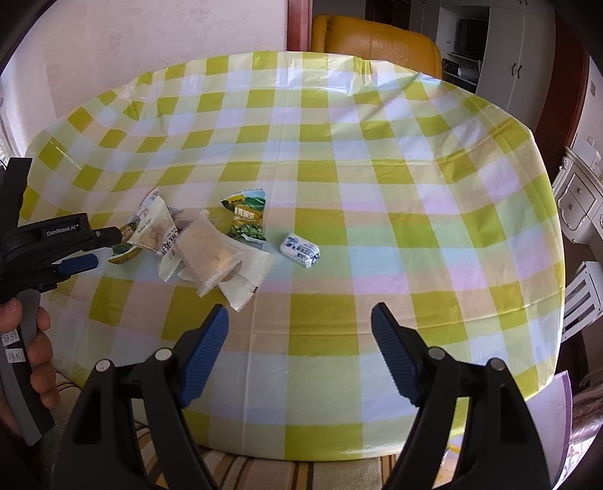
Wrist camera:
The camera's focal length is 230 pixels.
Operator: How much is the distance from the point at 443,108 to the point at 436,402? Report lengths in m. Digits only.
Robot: 0.49
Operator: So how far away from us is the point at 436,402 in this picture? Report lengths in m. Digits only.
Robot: 0.05
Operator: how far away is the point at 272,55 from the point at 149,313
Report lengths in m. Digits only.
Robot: 0.54
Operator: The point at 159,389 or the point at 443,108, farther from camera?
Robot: point at 443,108
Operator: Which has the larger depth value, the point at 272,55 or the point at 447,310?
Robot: point at 272,55
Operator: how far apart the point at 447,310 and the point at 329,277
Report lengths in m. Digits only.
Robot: 0.12
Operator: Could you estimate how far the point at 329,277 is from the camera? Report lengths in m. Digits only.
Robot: 0.21
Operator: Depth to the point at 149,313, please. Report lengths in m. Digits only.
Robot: 0.18
